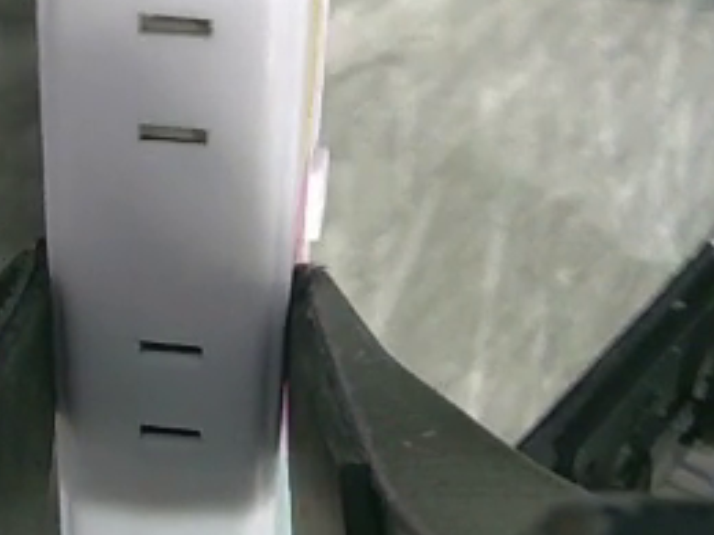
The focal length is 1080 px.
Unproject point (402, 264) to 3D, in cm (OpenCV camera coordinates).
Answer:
(1.1, -0.1, 29.1)

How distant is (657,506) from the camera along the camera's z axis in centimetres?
3.6

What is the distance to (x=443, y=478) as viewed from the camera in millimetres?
79

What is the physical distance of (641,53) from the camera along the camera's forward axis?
0.358 m

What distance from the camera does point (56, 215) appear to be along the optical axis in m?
0.125

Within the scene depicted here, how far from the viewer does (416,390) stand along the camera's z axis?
0.328 feet

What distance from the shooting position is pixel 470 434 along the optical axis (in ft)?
0.296

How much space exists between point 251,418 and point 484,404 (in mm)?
218

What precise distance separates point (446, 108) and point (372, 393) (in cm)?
19.5

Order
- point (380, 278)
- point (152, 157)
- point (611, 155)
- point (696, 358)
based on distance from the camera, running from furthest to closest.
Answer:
1. point (696, 358)
2. point (611, 155)
3. point (380, 278)
4. point (152, 157)

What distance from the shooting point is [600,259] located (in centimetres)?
38.0

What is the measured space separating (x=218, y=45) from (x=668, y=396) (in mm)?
347

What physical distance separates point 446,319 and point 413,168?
5.4cm

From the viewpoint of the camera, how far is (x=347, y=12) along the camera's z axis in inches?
9.57

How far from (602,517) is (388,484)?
3.9 centimetres

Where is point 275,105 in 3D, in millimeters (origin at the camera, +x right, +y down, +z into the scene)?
(-9, -18, 121)

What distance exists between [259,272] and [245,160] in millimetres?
15

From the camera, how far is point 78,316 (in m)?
0.131

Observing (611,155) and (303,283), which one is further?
(611,155)

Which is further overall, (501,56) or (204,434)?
(501,56)

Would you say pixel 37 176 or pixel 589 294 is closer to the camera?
pixel 37 176

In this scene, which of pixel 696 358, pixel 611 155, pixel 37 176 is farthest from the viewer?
pixel 696 358

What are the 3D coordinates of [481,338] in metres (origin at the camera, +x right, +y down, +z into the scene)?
(0.037, 0.021, 0.335)
